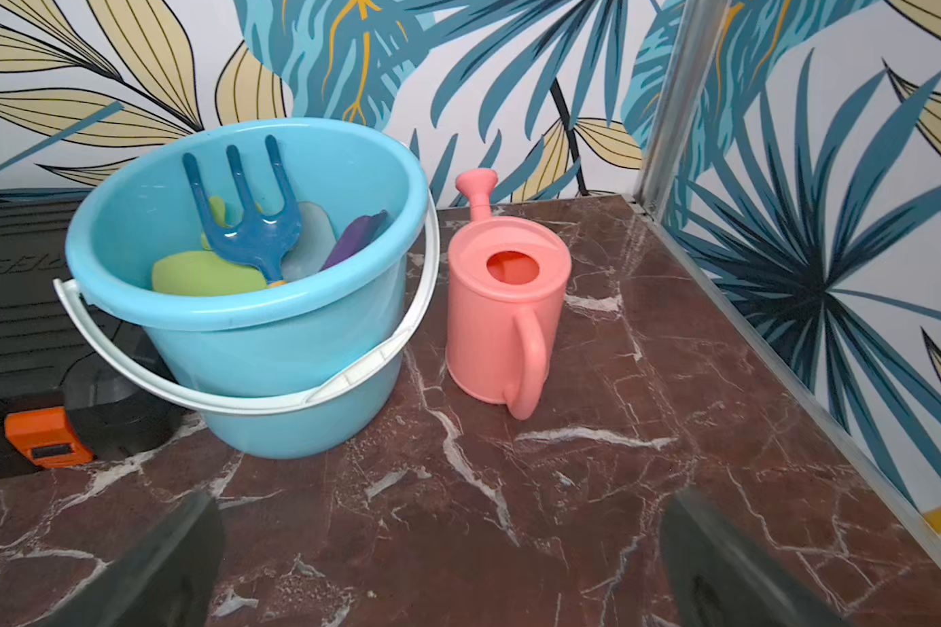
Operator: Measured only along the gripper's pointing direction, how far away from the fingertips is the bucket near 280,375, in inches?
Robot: 5.9
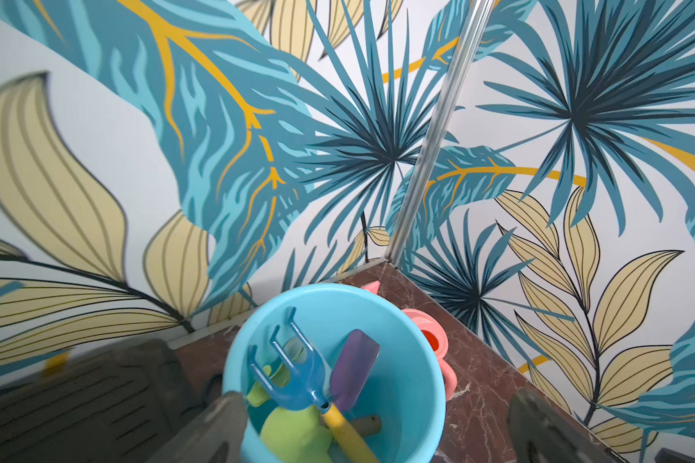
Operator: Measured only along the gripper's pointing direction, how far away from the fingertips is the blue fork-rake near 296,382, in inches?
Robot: 5.6
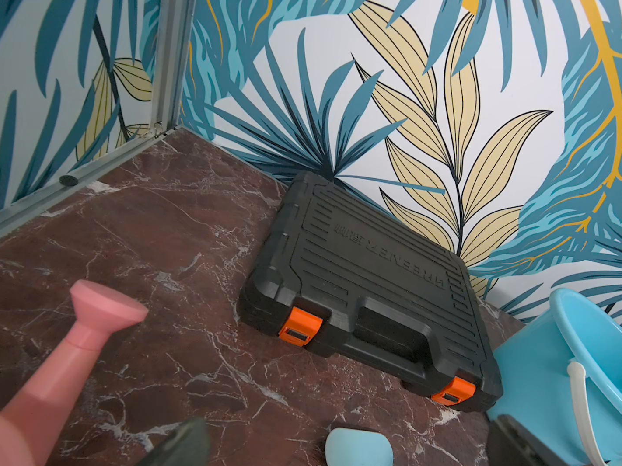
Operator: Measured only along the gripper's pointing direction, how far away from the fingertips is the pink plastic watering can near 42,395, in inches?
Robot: 2.1
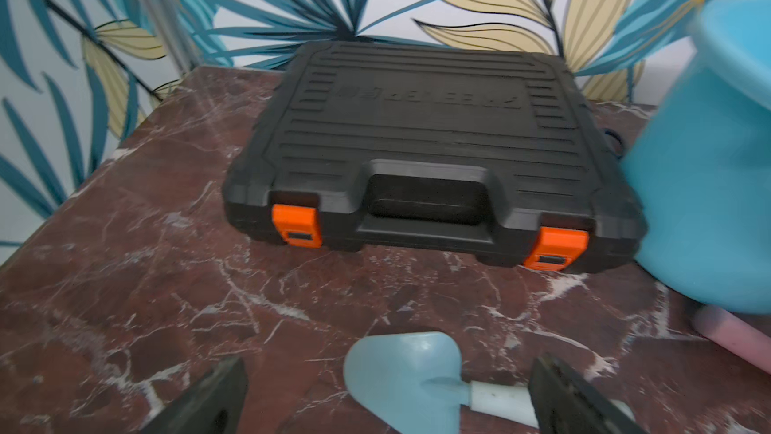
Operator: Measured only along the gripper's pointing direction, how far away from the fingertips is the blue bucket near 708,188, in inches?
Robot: 5.3
